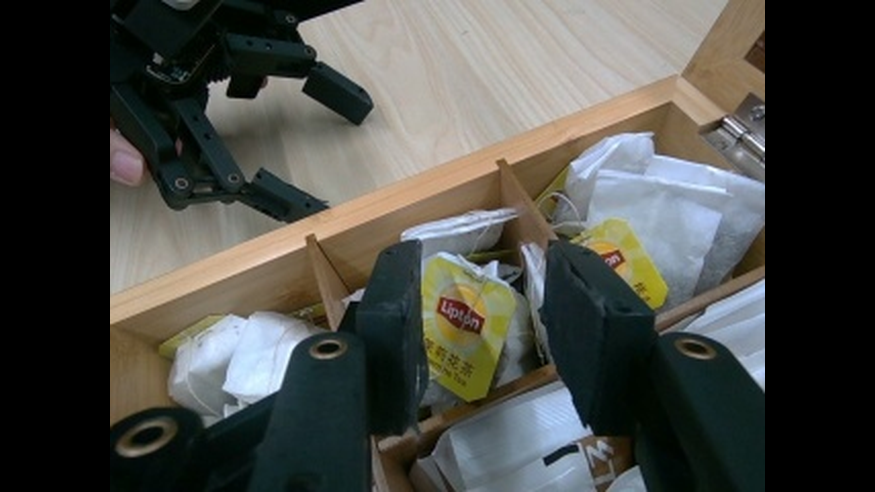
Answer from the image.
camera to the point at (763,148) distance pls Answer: 5.6 inches
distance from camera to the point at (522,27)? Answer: 12.6 inches
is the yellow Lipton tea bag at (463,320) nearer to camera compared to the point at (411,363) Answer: Nope
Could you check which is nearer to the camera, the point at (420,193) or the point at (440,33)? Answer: The point at (420,193)
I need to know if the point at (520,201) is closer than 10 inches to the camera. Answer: Yep
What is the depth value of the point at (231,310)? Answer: 6.2 inches
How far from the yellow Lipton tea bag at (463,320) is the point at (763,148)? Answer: 4.6 inches
